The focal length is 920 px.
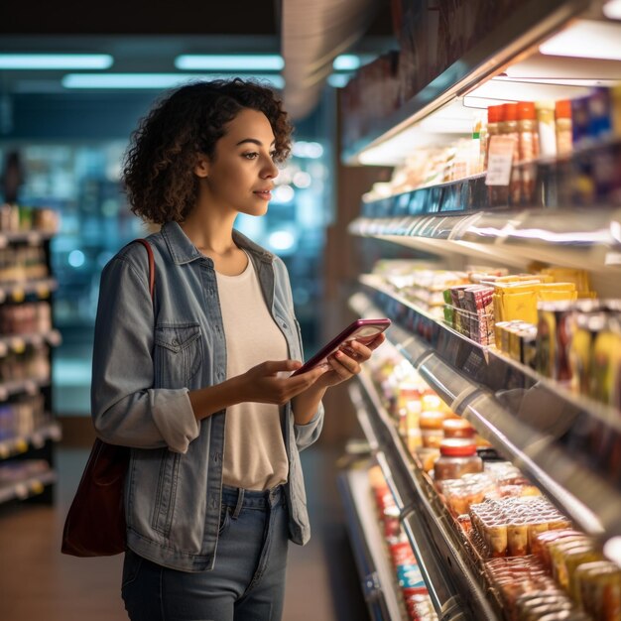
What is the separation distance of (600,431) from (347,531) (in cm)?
433

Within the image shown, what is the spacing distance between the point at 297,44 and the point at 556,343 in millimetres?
3248

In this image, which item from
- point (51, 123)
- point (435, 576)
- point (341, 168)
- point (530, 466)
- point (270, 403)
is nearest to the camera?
point (530, 466)

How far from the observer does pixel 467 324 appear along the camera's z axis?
7.80ft

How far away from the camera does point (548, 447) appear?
5.03 feet

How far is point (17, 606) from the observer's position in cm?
444

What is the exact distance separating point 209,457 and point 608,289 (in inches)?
41.7

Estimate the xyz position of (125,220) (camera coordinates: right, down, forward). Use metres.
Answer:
(-1.93, -0.94, 9.64)

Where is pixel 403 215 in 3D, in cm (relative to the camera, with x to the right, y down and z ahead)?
(36, -37, 358)

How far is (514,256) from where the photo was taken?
2736 mm

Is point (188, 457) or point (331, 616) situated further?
point (331, 616)

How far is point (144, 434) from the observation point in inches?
79.8

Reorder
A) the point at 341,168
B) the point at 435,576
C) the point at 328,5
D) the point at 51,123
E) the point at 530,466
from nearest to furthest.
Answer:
the point at 530,466
the point at 435,576
the point at 328,5
the point at 341,168
the point at 51,123

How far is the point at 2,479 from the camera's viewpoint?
6.01 meters

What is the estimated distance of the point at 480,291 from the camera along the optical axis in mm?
2260

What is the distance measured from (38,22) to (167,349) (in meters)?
5.99

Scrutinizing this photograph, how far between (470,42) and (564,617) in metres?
1.23

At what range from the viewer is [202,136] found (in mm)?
2271

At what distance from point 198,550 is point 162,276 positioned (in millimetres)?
622

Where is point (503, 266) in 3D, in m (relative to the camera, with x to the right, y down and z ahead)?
(0.68, -0.16, 3.27)

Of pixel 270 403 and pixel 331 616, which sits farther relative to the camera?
pixel 331 616

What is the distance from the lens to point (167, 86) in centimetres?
884
